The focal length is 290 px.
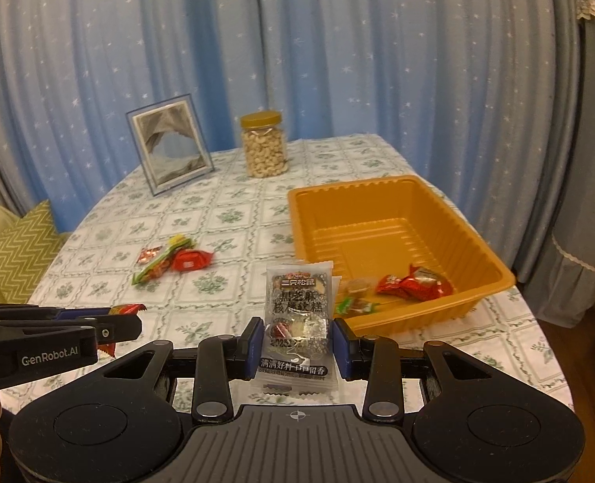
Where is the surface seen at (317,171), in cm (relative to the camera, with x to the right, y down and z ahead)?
(4.4, -15.6, 63.9)

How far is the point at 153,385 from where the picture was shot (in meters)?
0.061

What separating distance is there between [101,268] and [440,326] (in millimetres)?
525

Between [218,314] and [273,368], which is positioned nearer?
[273,368]

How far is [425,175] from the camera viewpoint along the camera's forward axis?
1.033m

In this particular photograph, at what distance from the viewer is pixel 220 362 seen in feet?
0.252

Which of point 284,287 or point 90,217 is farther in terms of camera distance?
point 90,217

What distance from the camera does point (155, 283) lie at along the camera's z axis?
39.1cm

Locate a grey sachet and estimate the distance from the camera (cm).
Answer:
(298, 308), 14.1 cm

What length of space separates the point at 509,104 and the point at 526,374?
111.7 centimetres

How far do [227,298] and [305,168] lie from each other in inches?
15.74

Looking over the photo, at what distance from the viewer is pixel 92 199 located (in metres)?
0.991

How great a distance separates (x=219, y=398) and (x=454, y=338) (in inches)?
10.98

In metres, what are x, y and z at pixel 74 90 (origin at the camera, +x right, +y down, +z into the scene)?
(-0.791, -0.551, 0.713)

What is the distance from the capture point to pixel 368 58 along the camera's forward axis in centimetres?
73.1

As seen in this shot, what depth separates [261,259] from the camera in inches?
16.13

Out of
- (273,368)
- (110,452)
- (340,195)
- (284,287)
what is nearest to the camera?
(110,452)

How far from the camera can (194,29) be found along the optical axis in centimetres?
71.1
